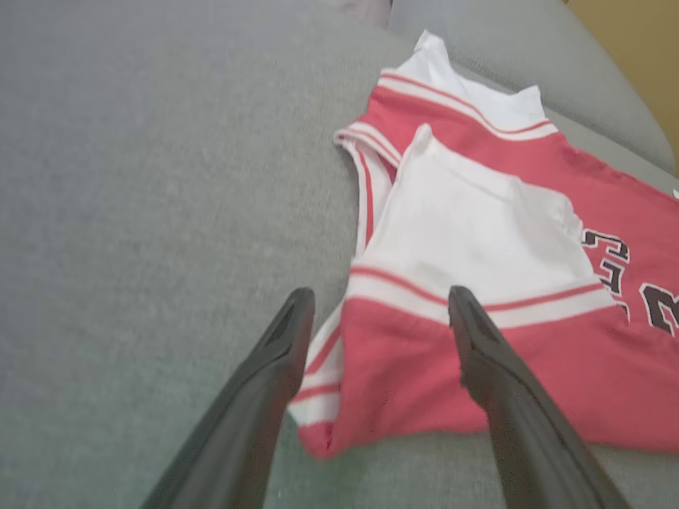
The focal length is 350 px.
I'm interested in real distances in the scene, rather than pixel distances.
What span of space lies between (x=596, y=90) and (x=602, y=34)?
0.660 metres

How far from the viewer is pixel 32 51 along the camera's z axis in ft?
0.610

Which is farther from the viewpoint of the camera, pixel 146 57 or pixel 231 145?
pixel 146 57

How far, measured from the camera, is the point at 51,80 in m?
0.177

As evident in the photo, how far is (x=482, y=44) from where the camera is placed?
0.530 m

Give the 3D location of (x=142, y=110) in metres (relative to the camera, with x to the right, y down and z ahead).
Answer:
(-0.096, -0.070, 0.181)

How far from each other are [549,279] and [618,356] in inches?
2.09

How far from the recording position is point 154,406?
119mm

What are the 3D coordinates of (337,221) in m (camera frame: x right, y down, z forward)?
(-0.001, -0.016, 0.173)

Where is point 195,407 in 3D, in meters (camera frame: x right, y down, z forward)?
(-0.049, 0.053, 0.122)

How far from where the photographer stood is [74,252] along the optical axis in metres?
0.137

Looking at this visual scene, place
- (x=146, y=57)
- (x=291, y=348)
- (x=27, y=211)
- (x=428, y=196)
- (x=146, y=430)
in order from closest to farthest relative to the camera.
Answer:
(x=291, y=348) → (x=146, y=430) → (x=27, y=211) → (x=428, y=196) → (x=146, y=57)

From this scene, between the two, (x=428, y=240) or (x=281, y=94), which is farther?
(x=281, y=94)

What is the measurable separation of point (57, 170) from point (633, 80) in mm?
1169

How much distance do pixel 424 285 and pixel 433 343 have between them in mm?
25

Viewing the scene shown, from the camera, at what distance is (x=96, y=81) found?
0.184 meters

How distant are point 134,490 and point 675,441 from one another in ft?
0.797

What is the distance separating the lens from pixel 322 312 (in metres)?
0.147

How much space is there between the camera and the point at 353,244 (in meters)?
0.169

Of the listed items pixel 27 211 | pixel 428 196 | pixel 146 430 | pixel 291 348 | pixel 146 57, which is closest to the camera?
pixel 291 348

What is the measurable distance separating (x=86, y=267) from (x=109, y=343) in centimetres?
3.1

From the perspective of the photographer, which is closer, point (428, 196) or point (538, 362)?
point (538, 362)

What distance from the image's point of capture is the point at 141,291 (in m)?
0.135
